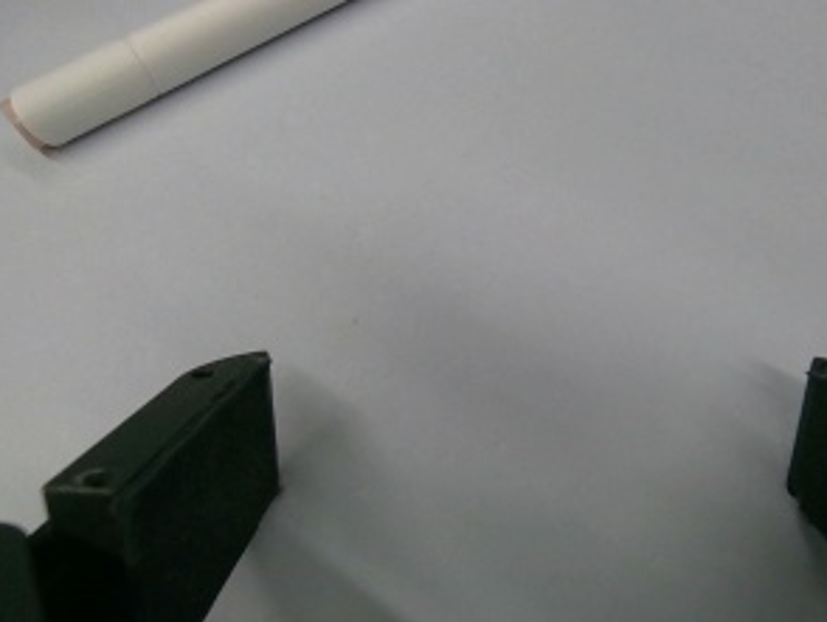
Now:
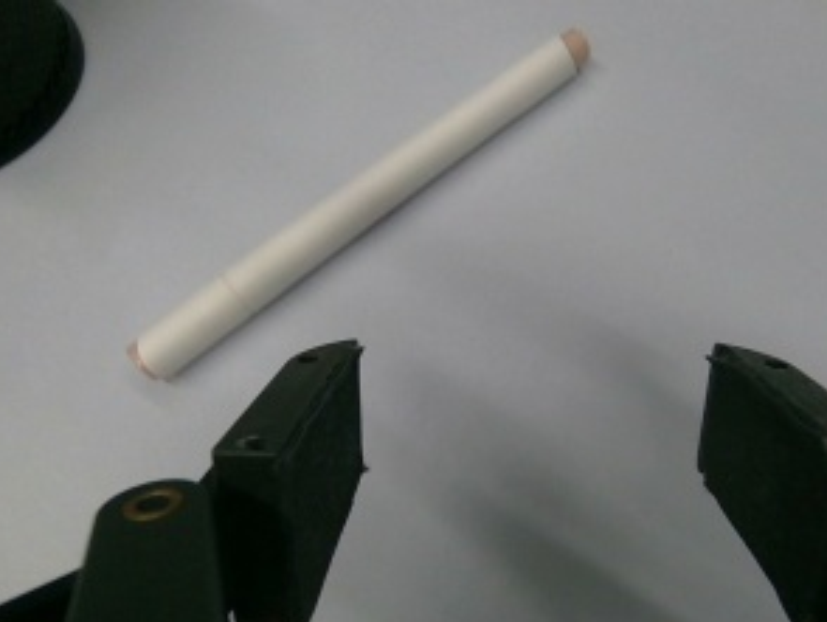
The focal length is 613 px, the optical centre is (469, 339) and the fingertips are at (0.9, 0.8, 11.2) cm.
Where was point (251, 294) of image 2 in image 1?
[162, 68]
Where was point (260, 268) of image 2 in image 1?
[171, 39]
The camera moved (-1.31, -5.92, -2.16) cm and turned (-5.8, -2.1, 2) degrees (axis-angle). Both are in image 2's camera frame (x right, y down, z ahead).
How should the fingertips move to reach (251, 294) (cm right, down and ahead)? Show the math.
Same point in image 1: (162, 68)
Lens distortion: small
Without the rotation = (162, 68) rotated by (5.8, 2.1, -2) degrees = (164, 7)
Parallax in y = 7 - 294 = -287 px
Pixels from centre = 7 - 339 = -332 px
Depth = (focal length * move down - pixels from centre * move ahead) / parallax = (613 * (-5.92) - (-332) * (-2.16)) / (-287) = (-3628.96 - 717.12) / (-287) = -4346.08 / (-287) = 15.1 cm
Right of the camera = (x - centre x) * depth / focal length = (251 - 469) * 15.1 / 613 = -5.4 cm
Down from the camera = (y - centre y) * depth / focal length = (294 - 339) * 15.1 / 613 = -1.1 cm
From the fingertips = (right, down, depth) - fingertips = (-5.4, -1.1, 15.1) - (0.9, 0.8, 11.2) = (-6.3, -1.9, 3.9) cm
Would the fingertips close on that exact spot? no
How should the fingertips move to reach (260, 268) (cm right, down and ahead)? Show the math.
Same point in image 1: (171, 39)
Lens distortion: small
Without the rotation = (171, 39) rotated by (5.8, 2.1, -2) degrees = (171, -25)
Parallax in y = -25 - 268 = -293 px
Pixels from centre = -25 - 339 = -364 px
Depth = (focal length * move down - pixels from centre * move ahead) / parallax = (613 * (-5.92) - (-364) * (-2.16)) / (-293) = (-3628.96 - 786.24) / (-293) = -4415.2 / (-293) = 15.1 cm
Right of the camera = (x - centre x) * depth / focal length = (260 - 469) * 15.1 / 613 = -5.1 cm
Down from the camera = (y - centre y) * depth / focal length = (268 - 339) * 15.1 / 613 = -1.7 cm
From the fingertips = (right, down, depth) - fingertips = (-5.1, -1.7, 15.1) - (0.9, 0.8, 11.2) = (-6.0, -2.5, 3.9) cm
Would the fingertips close on that exact spot? no
